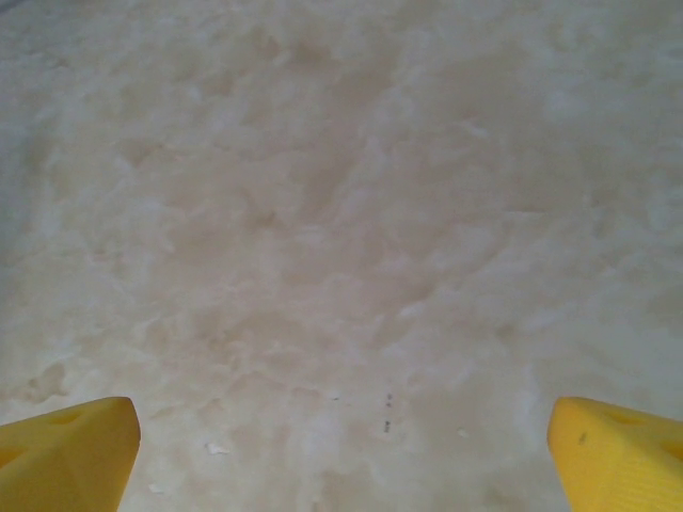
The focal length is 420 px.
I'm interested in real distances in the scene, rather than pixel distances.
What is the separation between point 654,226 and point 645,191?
0.78 inches

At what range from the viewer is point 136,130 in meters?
0.357

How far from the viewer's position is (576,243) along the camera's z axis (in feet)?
0.735

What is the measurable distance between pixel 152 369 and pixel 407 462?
0.186 metres

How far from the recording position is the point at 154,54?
0.372 m

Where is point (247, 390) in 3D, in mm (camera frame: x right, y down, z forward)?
(-60, 83, 267)

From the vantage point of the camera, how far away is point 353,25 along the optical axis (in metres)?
0.307

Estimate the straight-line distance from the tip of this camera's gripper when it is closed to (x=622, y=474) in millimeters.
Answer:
53

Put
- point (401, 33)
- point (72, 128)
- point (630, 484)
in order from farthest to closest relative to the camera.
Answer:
1. point (72, 128)
2. point (401, 33)
3. point (630, 484)

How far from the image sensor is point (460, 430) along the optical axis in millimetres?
222

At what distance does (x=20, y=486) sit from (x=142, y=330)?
0.264m

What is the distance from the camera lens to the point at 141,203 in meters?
0.335

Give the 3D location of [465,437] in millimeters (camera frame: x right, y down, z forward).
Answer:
(65, 93, 220)

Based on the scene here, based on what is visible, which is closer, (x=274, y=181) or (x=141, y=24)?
(x=274, y=181)

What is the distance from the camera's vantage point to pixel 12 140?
41.3cm

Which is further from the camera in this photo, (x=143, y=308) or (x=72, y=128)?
(x=72, y=128)

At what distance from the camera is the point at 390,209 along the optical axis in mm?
264

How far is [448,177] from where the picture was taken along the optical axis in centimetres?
25.6

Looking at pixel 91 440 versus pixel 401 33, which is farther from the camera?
pixel 401 33

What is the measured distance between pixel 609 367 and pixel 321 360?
0.504 feet

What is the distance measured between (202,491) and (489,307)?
0.209 m

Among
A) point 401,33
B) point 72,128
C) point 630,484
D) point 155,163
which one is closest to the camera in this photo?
point 630,484

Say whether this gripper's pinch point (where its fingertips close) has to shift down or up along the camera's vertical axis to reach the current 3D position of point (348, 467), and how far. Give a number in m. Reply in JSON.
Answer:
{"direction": "down", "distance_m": 0.082}

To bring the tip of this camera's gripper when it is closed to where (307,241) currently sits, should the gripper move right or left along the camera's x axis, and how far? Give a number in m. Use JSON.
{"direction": "left", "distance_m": 0.023}

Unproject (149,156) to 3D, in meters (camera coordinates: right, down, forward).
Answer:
(-0.158, -0.086, 0.344)

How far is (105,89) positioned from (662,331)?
45.9 cm

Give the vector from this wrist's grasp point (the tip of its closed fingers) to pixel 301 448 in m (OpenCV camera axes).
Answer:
(-0.024, 0.076, 0.154)
